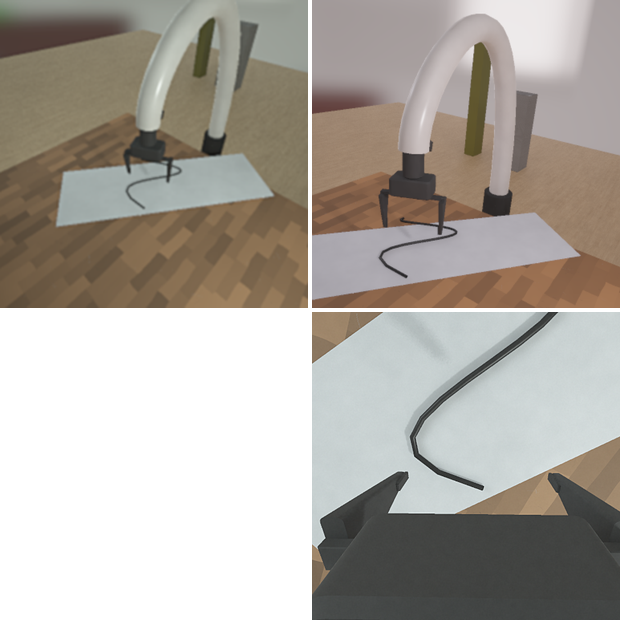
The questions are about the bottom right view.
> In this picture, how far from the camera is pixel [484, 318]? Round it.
19 cm
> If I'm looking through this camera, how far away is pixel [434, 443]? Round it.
24 cm
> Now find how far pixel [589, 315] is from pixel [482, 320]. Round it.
9 cm
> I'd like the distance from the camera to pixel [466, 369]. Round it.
21 cm
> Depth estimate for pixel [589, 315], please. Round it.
19 cm
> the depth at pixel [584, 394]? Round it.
21 cm
